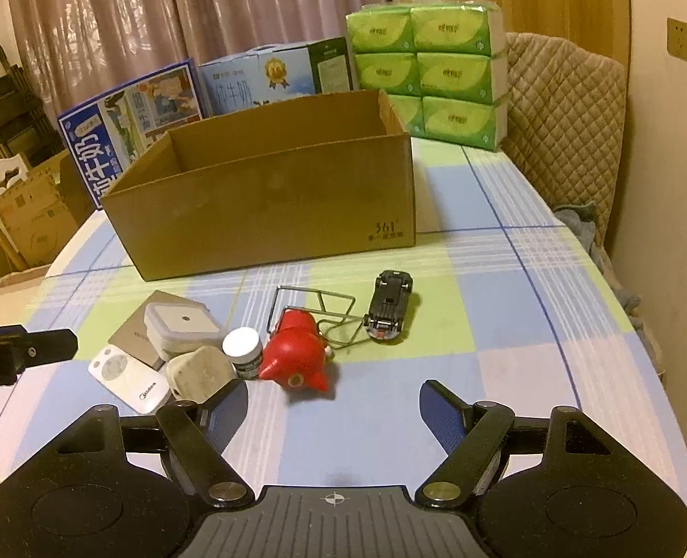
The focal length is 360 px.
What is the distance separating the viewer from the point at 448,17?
0.441 meters

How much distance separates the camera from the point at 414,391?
258 mm

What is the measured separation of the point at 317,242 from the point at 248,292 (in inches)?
3.49

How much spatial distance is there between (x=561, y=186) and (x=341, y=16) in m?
1.096

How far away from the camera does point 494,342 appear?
27.9 cm

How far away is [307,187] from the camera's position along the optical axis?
0.338m

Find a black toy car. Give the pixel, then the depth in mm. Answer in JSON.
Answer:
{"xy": [389, 303], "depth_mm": 306}

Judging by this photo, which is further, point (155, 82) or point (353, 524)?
point (155, 82)

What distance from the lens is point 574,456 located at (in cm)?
5.6

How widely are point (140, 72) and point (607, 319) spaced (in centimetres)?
186.7

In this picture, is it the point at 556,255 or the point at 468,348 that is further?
the point at 556,255

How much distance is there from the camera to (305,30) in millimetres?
1251

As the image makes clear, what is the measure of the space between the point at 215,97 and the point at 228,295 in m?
0.478

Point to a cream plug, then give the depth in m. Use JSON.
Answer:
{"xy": [201, 374], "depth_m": 0.253}

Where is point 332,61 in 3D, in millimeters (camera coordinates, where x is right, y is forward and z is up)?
(-17, 545, 372)

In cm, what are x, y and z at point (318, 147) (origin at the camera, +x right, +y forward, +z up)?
(-2.2, 31.1, 11.7)

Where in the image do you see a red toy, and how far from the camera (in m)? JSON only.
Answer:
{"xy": [296, 352], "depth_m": 0.252}

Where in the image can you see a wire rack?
(316, 303)

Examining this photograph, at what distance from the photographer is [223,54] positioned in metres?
1.280

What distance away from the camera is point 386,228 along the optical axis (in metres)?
0.374

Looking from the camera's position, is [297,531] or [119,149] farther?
[119,149]

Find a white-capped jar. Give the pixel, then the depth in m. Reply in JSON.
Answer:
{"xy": [242, 349], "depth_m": 0.270}
